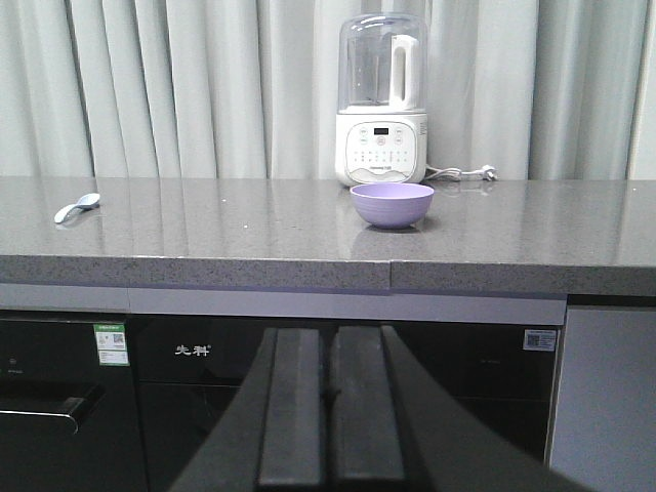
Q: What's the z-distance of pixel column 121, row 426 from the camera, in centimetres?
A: 77.6 centimetres
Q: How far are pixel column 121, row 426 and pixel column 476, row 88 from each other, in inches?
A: 40.4 inches
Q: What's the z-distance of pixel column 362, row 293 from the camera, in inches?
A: 26.8 inches
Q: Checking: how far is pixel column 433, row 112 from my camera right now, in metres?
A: 1.232 metres
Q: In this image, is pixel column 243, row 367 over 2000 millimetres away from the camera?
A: no
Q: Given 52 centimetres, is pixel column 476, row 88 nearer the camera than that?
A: no
